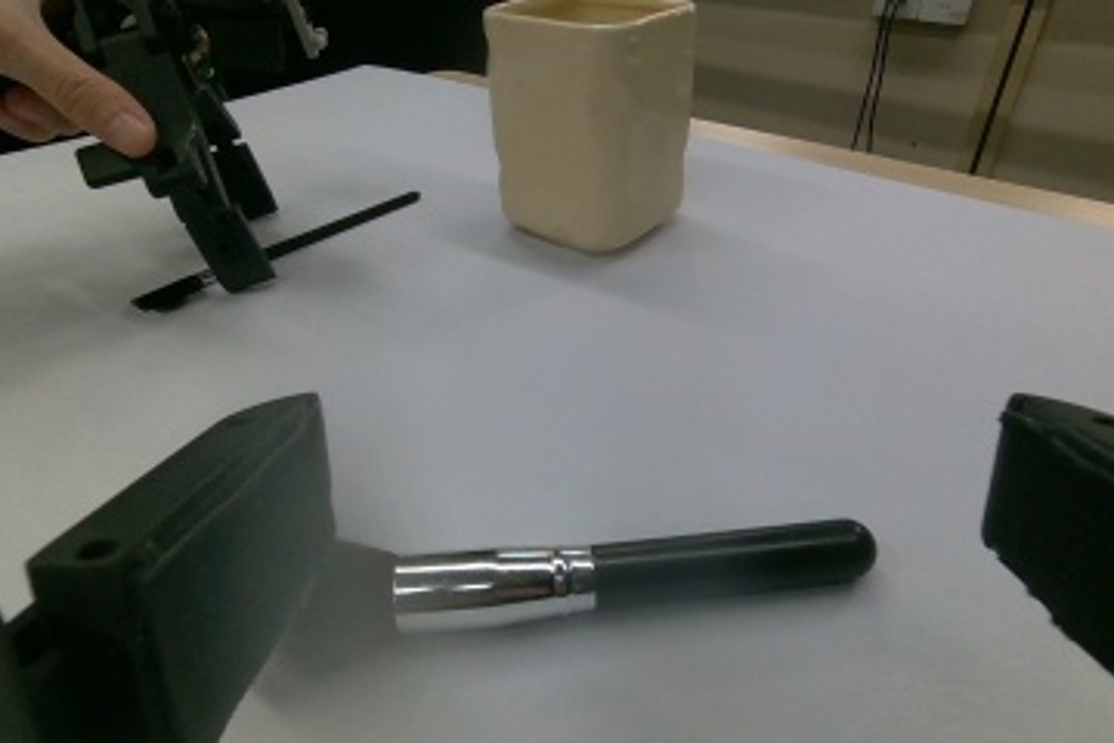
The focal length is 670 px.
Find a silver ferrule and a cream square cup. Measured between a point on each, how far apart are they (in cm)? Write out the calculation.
Silver ferrule: at (499, 586), depth ≈ 17.3 cm
Cream square cup: at (589, 57), depth ≈ 28.0 cm
Difference across the image ≈ 18.8 cm
Depth difference = 28.0 − 17.3 = 10.7 cm
Straight-line distance = √(difference across the image² + depth difference²) = √(18.8² + 10.7²) = 21.6 cm
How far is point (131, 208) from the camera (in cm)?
39.7
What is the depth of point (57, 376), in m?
0.27
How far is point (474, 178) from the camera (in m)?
0.43
